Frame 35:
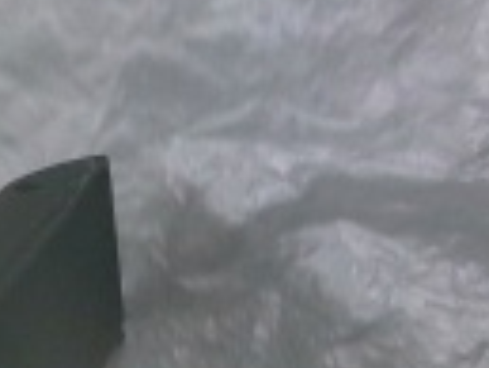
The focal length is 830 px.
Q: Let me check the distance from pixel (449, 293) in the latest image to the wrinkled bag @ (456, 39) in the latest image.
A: 45 mm
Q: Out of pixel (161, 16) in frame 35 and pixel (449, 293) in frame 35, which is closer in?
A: pixel (449, 293) in frame 35
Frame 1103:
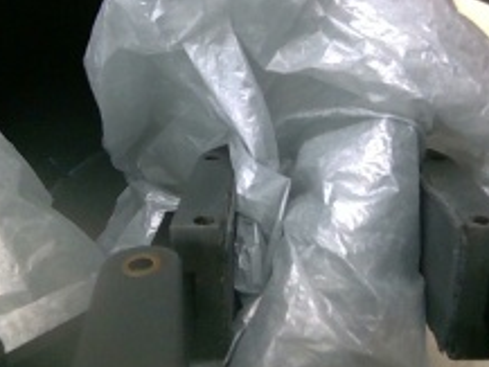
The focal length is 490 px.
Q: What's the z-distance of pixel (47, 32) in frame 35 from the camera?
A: 152 mm
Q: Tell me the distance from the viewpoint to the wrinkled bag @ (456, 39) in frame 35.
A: 138 mm
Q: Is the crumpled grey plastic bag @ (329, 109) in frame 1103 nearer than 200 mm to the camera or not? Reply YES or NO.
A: YES
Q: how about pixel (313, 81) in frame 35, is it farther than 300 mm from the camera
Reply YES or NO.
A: NO
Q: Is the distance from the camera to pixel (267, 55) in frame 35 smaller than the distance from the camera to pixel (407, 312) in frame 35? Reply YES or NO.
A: NO
